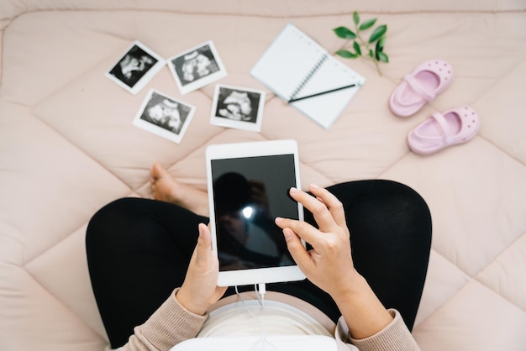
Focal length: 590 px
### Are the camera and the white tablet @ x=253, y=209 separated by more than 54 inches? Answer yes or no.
No

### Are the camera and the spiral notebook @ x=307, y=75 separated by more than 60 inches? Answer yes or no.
No

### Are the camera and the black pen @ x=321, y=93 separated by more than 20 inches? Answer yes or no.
Yes

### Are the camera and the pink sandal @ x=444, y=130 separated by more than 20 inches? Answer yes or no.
Yes

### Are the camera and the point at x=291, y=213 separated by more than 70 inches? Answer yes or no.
No

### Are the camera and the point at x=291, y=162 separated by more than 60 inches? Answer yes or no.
No

